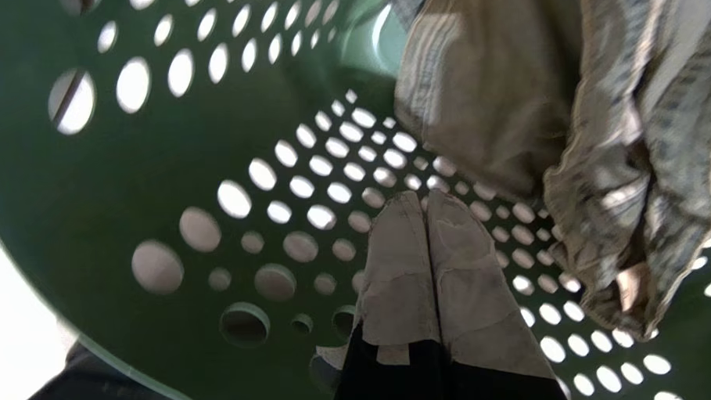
Could you estimate how far the spot at 37,110 is from the camera in cm? Answer: 16.7 centimetres
Could you estimate how far the spot at 504,199 is from the camera in cm? Answer: 39.0 centimetres
Could you estimate how far the spot at 659,37 is from the camera in cm? Answer: 26.2 centimetres
Could you estimate how far the spot at 648,391 is from the camera in cm? Answer: 28.0 centimetres
Could you estimate how far the spot at 458,177 is from the camera in cm? Answer: 39.6 centimetres
